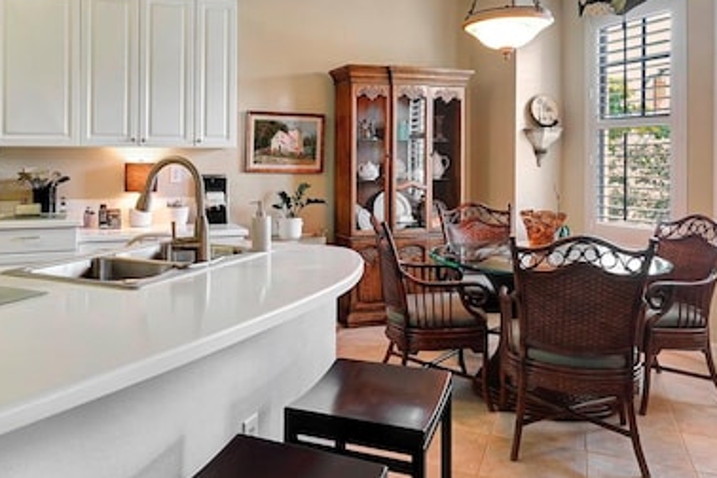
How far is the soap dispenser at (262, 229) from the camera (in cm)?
243.4
